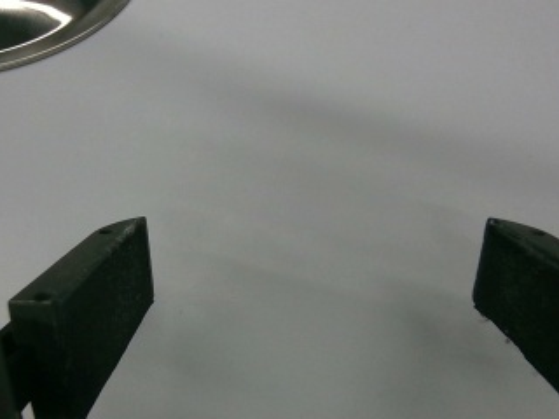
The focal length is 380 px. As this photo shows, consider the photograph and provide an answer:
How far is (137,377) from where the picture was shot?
0.10 meters

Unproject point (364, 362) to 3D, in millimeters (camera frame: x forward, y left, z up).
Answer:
(105, -24, -42)

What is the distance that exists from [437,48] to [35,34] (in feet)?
0.57

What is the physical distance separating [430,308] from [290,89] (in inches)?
3.78

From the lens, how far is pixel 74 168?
13.3 centimetres

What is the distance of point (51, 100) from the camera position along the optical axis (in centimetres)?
14.7

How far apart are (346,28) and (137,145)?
10.7 centimetres

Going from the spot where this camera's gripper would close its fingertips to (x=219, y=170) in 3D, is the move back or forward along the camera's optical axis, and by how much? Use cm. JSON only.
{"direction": "forward", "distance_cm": 2.2}

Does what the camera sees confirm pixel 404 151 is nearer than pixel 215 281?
No

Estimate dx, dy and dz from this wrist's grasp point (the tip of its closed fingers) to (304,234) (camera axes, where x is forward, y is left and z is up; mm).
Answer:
(11, 0, -2)

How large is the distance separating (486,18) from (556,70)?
0.04m

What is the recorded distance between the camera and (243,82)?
15.4 cm

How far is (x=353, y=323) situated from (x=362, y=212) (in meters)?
0.04

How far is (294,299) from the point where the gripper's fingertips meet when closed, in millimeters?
21

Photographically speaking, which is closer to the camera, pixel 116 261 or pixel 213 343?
pixel 116 261

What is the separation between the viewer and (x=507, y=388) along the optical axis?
0.338 feet

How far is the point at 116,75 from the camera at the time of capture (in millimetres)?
154

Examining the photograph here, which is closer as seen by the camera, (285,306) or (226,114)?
(285,306)

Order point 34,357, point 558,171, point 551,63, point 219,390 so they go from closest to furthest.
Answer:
point 34,357 → point 219,390 → point 558,171 → point 551,63

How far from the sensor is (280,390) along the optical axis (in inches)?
3.99

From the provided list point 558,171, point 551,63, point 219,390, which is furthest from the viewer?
point 551,63

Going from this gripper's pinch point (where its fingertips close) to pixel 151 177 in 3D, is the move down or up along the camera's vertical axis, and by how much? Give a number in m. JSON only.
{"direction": "up", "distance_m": 0.018}

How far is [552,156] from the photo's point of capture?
0.14 meters

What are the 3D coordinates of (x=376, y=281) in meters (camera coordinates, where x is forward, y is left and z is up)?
(0.116, -0.030, -0.022)

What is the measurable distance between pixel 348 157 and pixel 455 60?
7.3cm

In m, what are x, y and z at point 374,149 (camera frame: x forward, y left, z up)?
(0.140, -0.035, 0.022)

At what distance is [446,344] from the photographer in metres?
0.11
